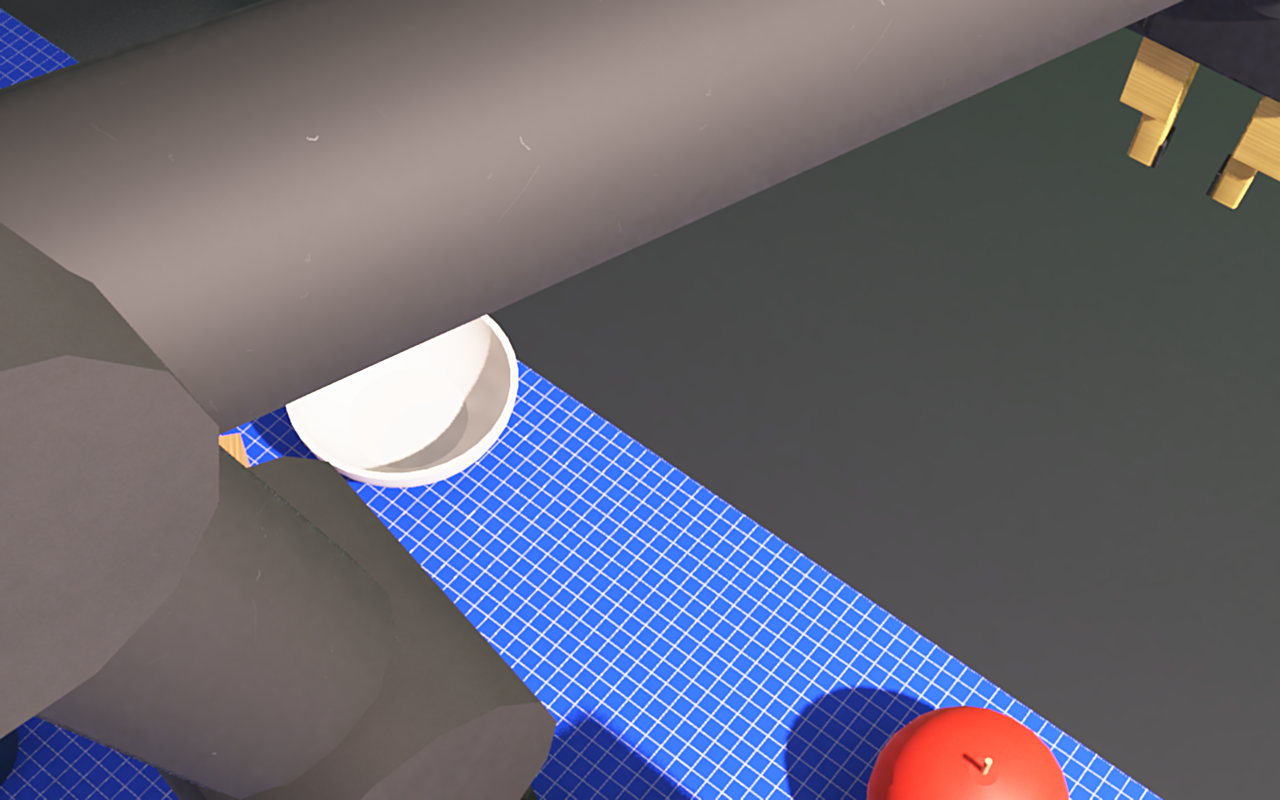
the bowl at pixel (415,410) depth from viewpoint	837 mm
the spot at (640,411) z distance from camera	1585 mm
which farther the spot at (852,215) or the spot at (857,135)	The spot at (852,215)
